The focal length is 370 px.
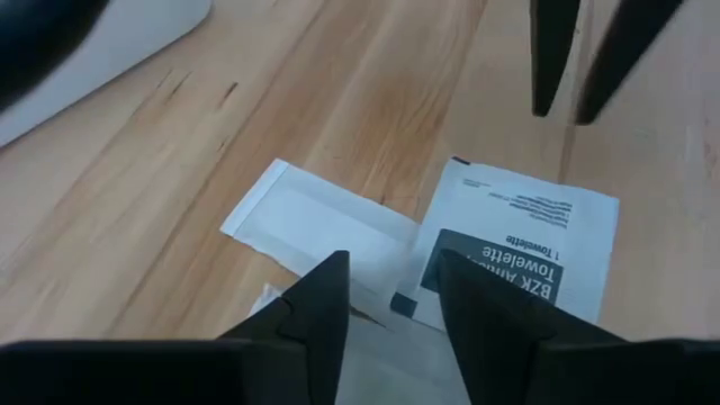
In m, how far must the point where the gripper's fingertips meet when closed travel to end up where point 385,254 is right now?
0.01

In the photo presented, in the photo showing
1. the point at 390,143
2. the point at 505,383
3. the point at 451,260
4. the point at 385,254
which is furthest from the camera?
the point at 390,143

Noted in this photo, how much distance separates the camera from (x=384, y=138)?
141 mm

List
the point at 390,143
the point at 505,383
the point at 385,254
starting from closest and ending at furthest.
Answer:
the point at 505,383 → the point at 385,254 → the point at 390,143

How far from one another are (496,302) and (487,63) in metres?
0.12

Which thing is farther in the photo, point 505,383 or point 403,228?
point 403,228

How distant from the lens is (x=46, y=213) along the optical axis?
5.55 inches

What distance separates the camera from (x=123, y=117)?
16.2cm

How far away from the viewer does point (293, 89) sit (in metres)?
0.16

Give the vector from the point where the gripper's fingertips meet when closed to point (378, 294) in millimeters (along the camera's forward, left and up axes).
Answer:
(3, 5, -8)

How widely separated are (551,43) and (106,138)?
0.566 feet

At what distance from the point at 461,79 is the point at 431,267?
0.273 feet

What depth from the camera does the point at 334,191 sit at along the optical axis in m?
0.13

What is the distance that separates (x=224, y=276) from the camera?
12.1 centimetres

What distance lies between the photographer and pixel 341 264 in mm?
94

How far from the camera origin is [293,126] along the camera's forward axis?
14.9cm

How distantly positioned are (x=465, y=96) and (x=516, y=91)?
0.067 ft

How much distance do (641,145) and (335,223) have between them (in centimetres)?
11.1

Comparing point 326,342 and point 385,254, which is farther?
point 385,254

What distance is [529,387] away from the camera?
0.06 meters

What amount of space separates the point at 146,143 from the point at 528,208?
15.2cm

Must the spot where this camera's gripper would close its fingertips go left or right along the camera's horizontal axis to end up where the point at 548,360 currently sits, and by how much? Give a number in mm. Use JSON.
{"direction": "right", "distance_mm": 18}

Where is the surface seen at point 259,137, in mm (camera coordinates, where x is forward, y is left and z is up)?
(148, 42, 28)

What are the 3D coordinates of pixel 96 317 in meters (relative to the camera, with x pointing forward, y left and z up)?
(0.119, 0.088, -0.037)

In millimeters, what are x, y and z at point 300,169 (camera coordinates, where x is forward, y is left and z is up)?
(138, 23, 14)

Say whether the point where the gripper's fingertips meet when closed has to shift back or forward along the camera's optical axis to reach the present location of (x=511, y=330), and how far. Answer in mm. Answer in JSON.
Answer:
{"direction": "back", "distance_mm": 45}

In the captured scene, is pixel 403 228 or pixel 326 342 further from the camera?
pixel 403 228
